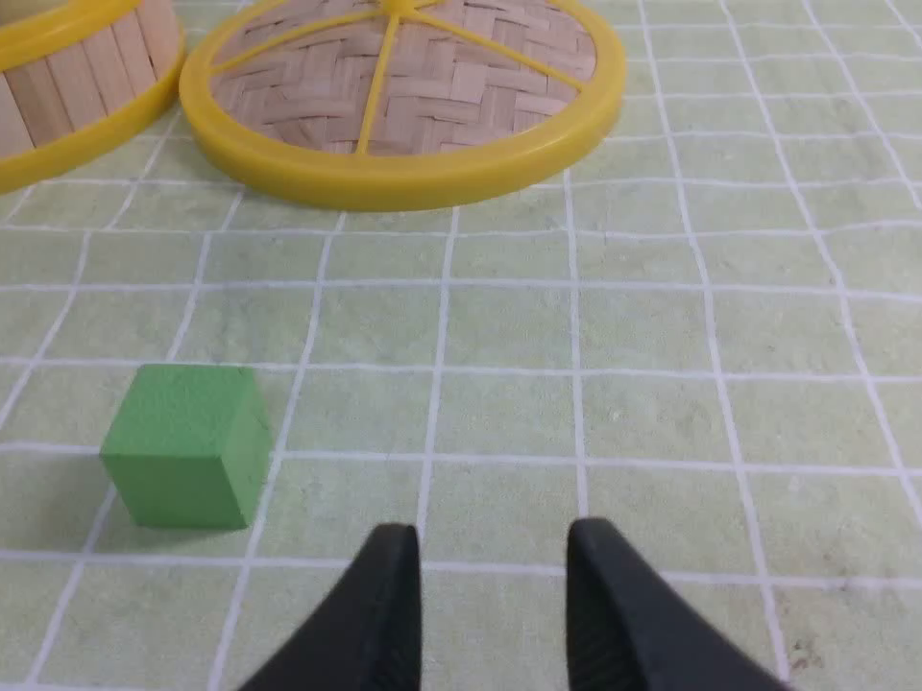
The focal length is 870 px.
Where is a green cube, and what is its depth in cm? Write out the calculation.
Pixel: (187, 442)
Opposite edges: (103, 444), (270, 449)
Apparent size = √((270 - 103)² + (449 - 444)²) = 167 px
Real size ≈ 5.0 cm
Depth = focal length · real size / apparent size = 870 · 5.0 / 167 = 26.0 cm
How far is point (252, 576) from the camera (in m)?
0.250
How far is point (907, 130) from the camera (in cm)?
40.6
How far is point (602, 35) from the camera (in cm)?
44.6
